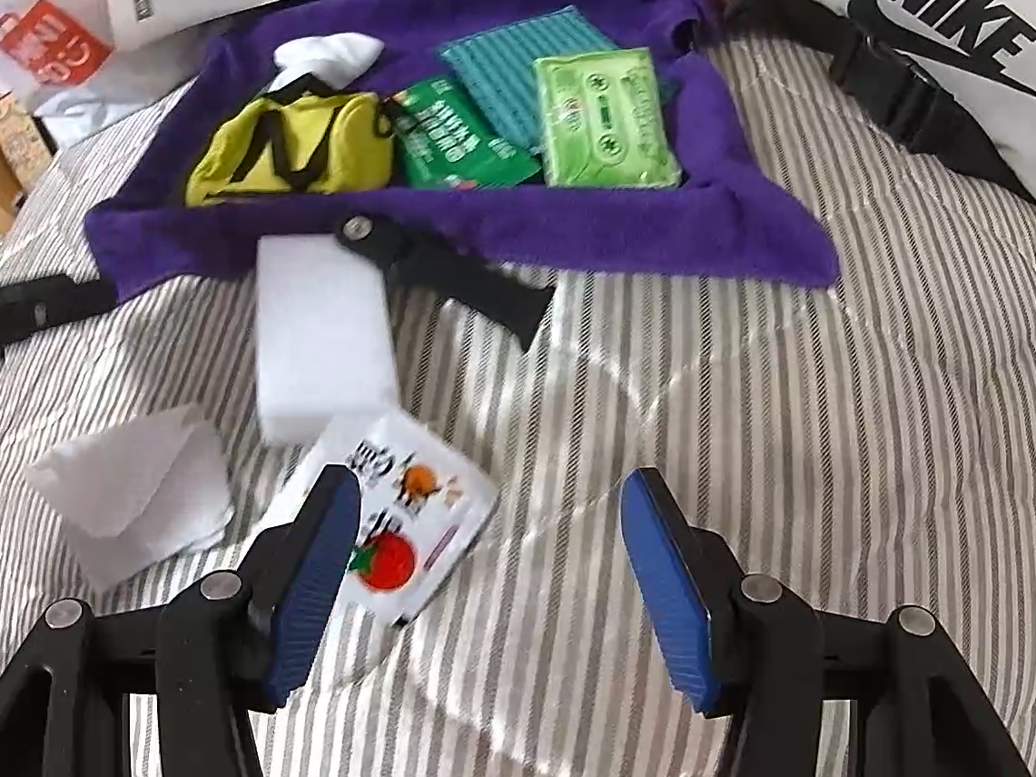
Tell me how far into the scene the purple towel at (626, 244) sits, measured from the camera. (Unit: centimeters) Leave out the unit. 21.7
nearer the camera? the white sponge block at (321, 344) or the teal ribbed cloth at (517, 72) white sponge block
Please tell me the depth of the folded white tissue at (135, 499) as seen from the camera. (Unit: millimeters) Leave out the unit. 218
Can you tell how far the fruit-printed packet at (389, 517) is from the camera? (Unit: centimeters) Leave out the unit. 17.8
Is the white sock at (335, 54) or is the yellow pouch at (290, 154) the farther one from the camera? white sock
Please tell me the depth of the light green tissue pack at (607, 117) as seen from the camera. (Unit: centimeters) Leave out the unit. 21.8
